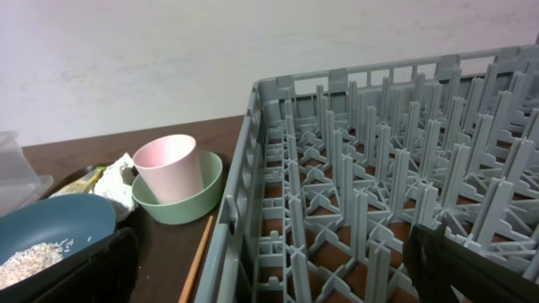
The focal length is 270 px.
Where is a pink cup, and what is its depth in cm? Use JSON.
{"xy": [177, 147], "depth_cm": 35.1}
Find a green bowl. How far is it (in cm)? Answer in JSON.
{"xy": [178, 213], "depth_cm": 31.8}
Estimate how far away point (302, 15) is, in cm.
52.4
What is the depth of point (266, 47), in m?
0.553
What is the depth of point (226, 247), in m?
0.188
